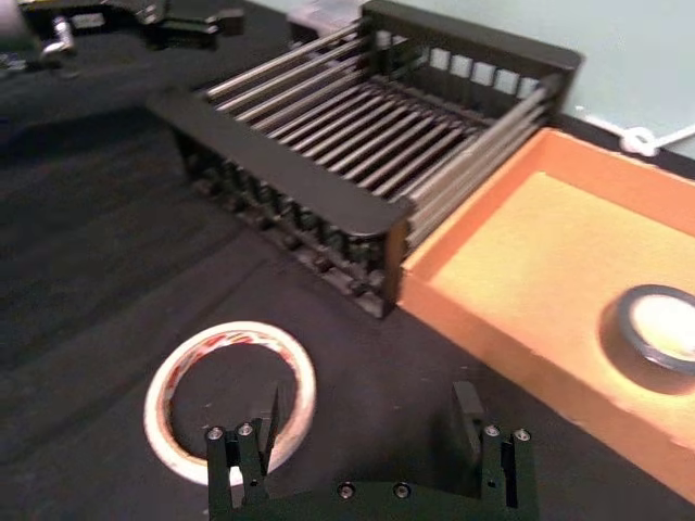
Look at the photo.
Relative to the camera, pixel (377,142) sits at a depth of 39.3 centimetres.
The scene depth at pixel (72,193) is 37.4 centimetres.
Along the camera's viewing axis, the white tape at pixel (230,396) is 24.5 centimetres out.
A string stretched from pixel (159,322) to pixel (72,193) would measure 18.2 centimetres.
